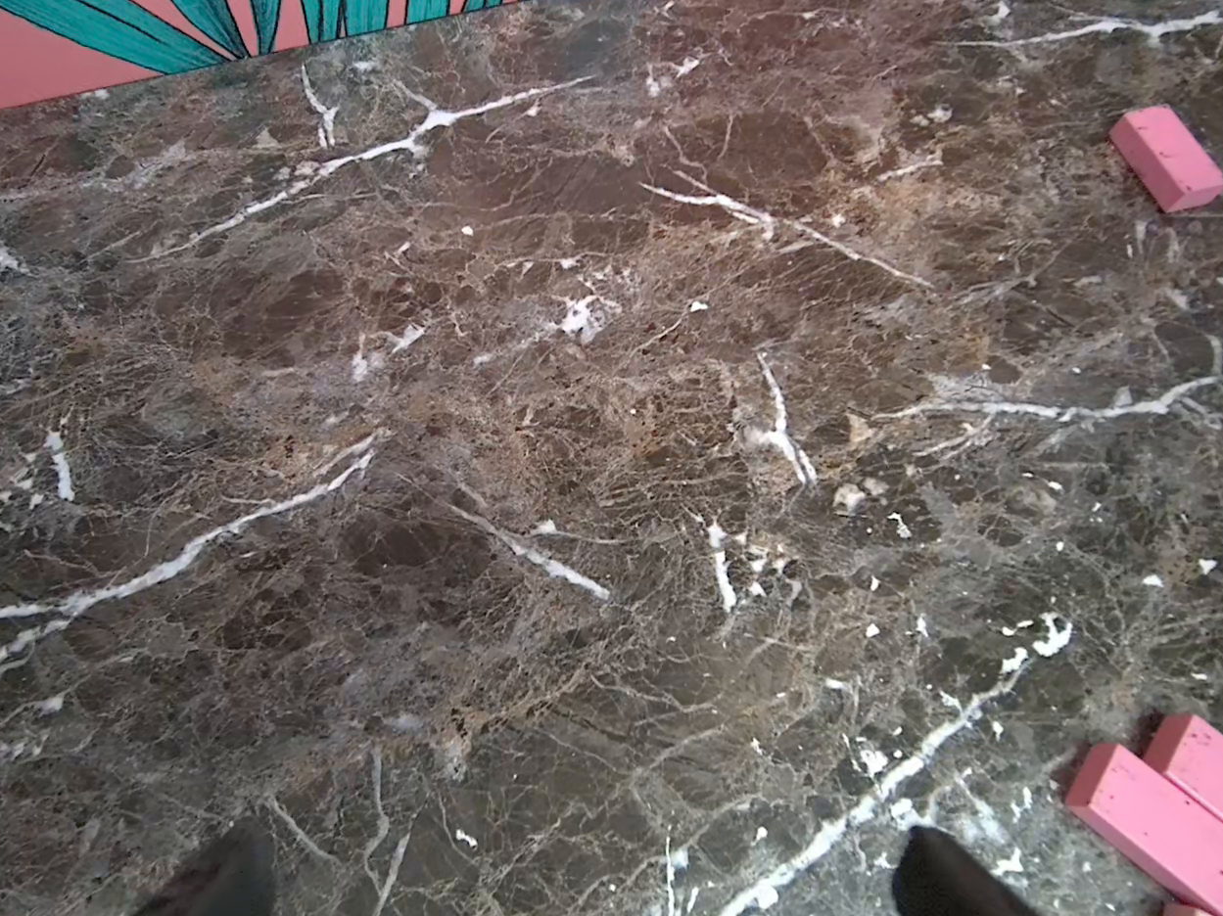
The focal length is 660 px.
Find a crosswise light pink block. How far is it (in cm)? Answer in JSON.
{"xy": [1153, 139], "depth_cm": 38.0}
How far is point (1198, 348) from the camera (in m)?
0.345
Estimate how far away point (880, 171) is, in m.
0.390
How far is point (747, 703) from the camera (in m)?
0.280
